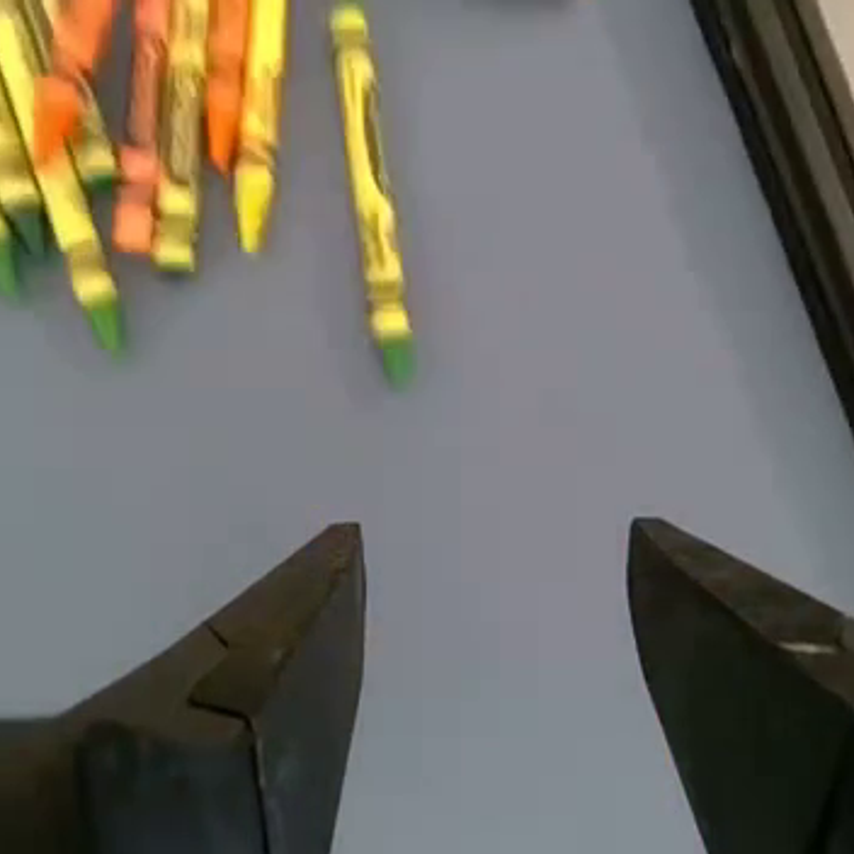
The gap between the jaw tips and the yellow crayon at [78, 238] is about 0.115 m.
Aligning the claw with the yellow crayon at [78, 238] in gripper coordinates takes 0.082 m to the left and 0.036 m up.
